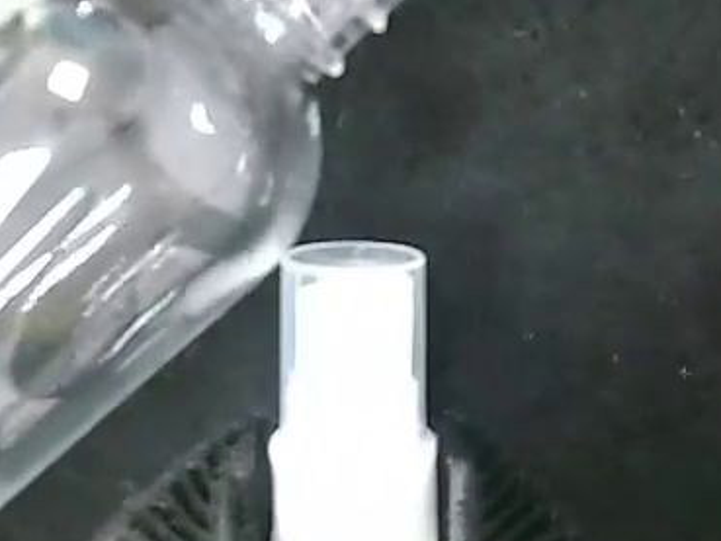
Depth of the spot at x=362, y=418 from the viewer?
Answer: 11.2 centimetres.
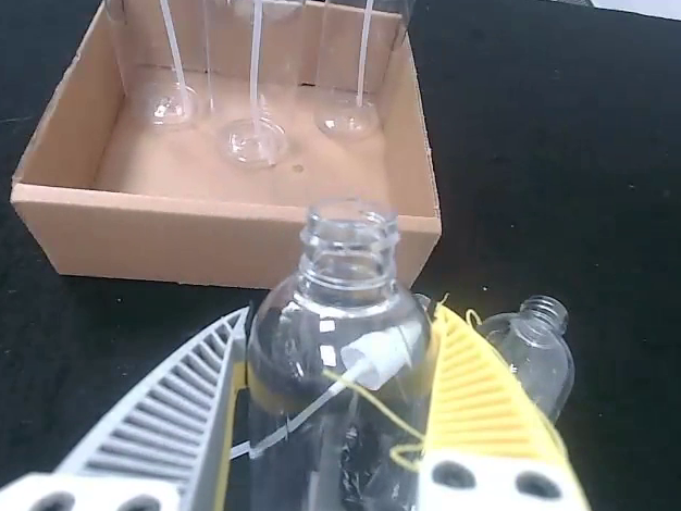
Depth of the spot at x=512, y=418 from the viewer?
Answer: 9.1 centimetres.
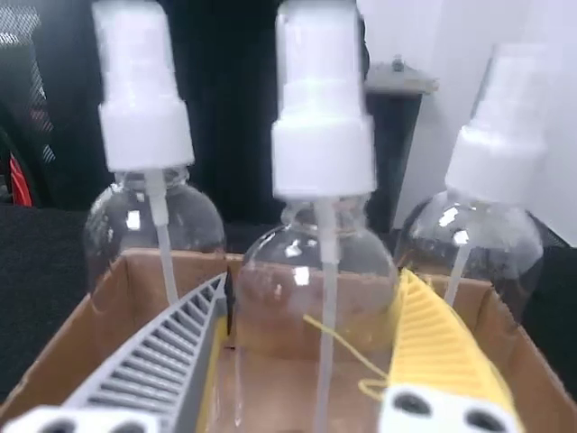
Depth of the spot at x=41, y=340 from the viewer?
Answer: 19.6 centimetres.
